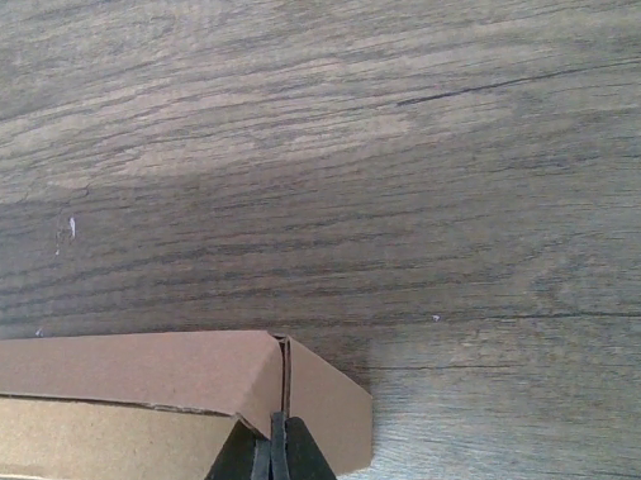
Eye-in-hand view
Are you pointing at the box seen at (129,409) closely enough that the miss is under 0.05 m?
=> yes
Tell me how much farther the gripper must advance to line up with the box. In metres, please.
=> 0.006 m
